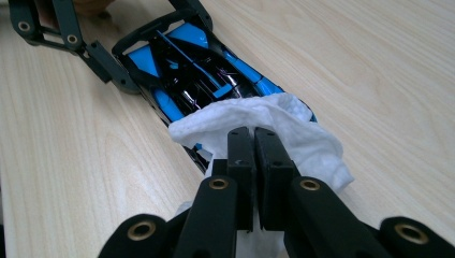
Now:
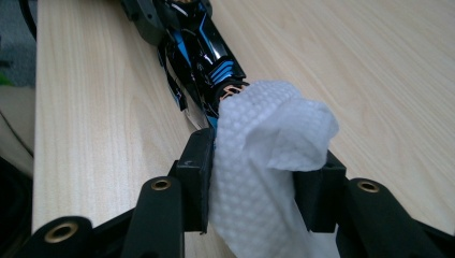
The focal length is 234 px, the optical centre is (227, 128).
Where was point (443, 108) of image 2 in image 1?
out of view
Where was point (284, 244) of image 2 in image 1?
out of view
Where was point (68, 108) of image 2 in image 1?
[36, 165]
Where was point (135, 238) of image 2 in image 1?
on the gripper
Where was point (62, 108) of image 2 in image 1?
[30, 166]
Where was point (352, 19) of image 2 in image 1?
out of view
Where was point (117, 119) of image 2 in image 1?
[92, 165]
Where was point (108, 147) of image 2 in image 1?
[87, 202]
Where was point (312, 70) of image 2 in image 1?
[305, 50]
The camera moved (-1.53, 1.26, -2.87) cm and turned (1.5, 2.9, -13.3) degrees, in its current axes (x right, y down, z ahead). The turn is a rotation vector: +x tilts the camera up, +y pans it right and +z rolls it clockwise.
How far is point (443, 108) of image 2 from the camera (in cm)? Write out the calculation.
In image 1: out of view, so can't triangulate
Depth by eye: about 21.2 cm
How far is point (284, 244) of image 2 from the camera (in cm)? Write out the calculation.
In image 1: out of view, so can't triangulate
Depth by eye: about 8.1 cm
